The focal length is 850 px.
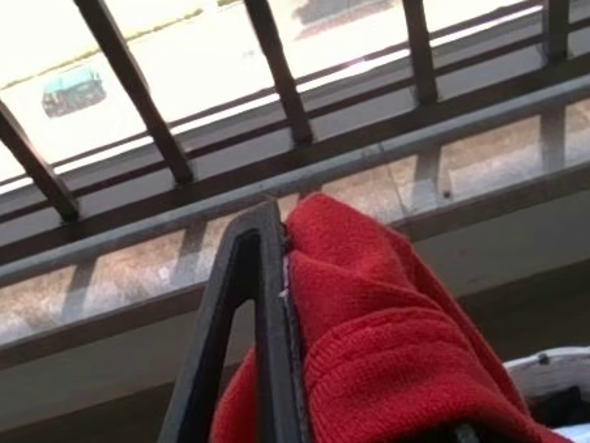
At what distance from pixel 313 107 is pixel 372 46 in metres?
0.083

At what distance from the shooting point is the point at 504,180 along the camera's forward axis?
0.846 m

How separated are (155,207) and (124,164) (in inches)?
2.27

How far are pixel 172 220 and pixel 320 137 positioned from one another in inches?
7.05

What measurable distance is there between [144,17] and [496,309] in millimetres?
564

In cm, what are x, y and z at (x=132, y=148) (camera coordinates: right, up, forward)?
(-17.3, 7.6, 88.6)

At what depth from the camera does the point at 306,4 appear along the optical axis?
2.565ft

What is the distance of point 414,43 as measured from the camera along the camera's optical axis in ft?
2.583

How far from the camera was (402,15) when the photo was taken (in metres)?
0.761

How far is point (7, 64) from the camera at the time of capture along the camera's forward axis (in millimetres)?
753

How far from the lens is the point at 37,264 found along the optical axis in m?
0.904

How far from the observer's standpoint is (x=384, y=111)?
855mm

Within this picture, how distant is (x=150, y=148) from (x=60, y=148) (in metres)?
0.093

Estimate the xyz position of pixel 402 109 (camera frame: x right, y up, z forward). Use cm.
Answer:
(10.3, 10.9, 85.2)

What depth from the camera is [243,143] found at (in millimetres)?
871

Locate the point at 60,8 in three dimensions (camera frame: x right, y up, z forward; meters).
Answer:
(-0.202, 0.181, 0.718)

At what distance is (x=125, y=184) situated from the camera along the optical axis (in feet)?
2.883

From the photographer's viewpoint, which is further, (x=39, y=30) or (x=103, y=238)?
(x=103, y=238)

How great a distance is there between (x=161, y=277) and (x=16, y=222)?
6.64 inches

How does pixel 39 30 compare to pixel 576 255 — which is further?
pixel 576 255
